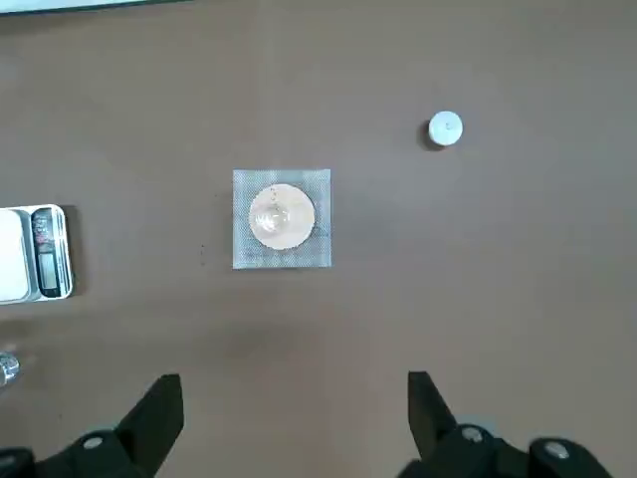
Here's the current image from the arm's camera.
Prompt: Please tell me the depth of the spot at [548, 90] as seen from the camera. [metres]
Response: around 0.614 m

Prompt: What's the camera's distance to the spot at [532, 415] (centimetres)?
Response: around 63.0 cm

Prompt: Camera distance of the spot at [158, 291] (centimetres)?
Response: around 61.9 cm

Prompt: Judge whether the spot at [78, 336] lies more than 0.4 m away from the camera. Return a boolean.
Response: true

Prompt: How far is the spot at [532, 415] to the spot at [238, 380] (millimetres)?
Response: around 488 mm

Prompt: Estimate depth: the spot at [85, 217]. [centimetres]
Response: around 61.4 cm

